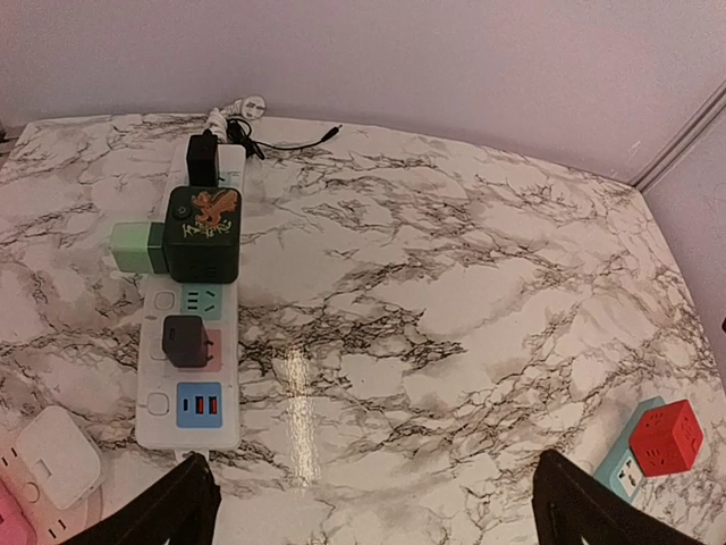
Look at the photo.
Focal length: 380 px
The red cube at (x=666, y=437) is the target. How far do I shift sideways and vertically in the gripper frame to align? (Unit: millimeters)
293 mm to the right, 172 mm down
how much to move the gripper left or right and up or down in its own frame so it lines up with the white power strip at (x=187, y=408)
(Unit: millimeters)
133 mm to the left, 98 mm down
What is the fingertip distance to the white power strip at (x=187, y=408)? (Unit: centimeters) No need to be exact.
20 cm
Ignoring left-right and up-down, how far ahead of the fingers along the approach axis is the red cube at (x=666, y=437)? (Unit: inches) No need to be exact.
5 in
